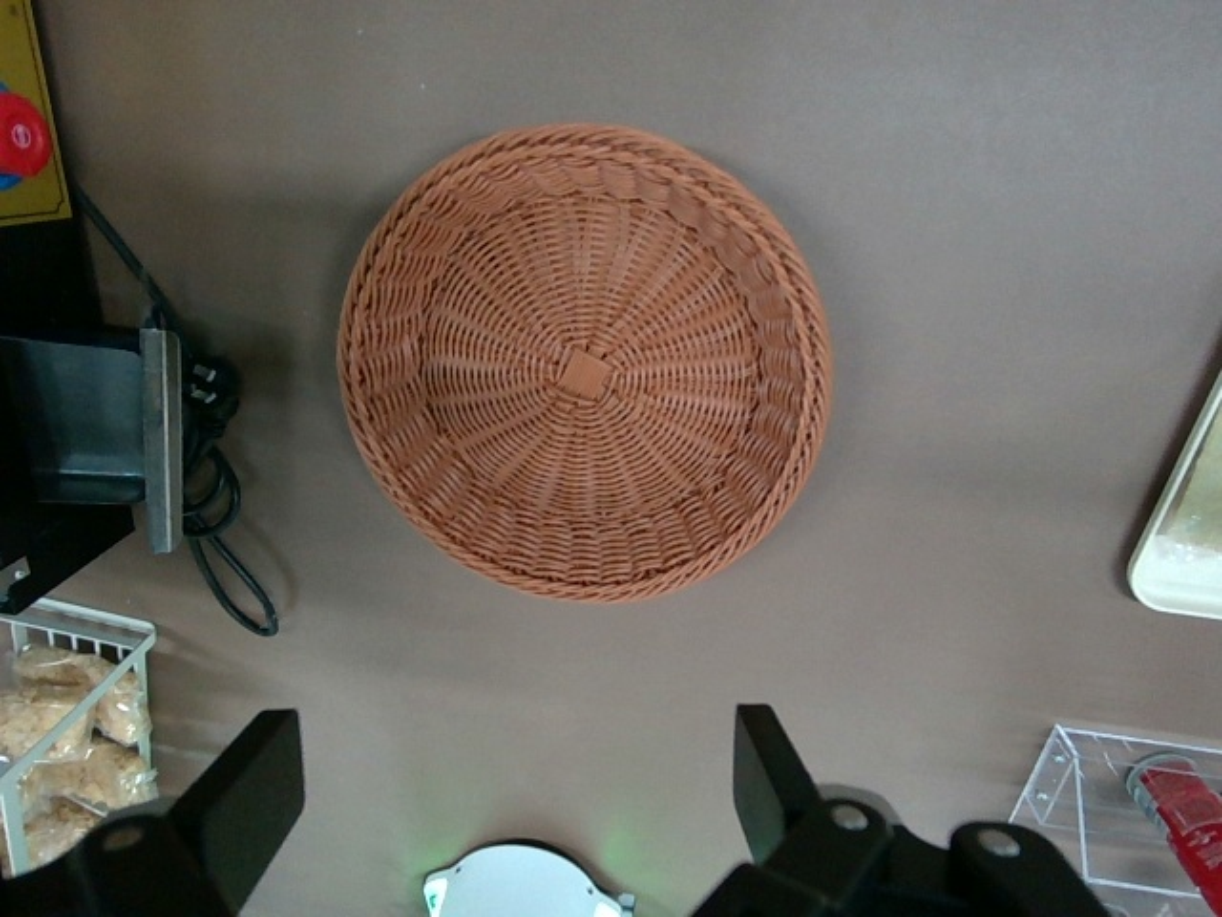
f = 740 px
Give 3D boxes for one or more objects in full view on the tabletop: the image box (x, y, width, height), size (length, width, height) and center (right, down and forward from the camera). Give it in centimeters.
1. round wicker basket: [338, 124, 494, 478], [28.4, 28.3, 5.8], [-1.8, -5.0, 46.5] cm

